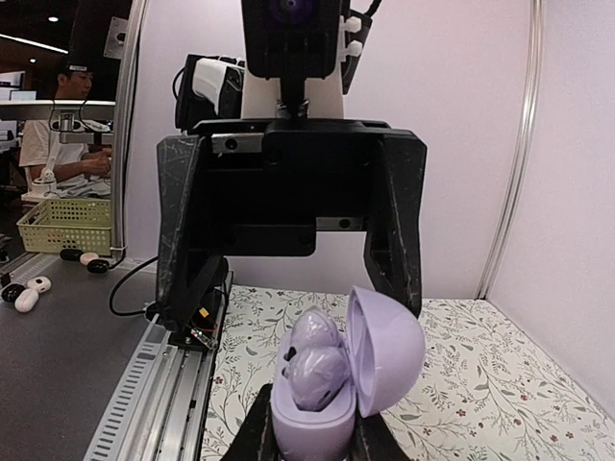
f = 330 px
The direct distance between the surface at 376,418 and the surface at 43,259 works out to 88.8 cm.
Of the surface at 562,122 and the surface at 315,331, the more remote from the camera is the surface at 562,122.
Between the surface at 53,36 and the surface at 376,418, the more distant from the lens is the surface at 53,36.
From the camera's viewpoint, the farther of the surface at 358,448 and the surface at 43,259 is the surface at 43,259.
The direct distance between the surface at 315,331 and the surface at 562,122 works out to 88.1 cm.
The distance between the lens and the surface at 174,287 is 9.4 cm.
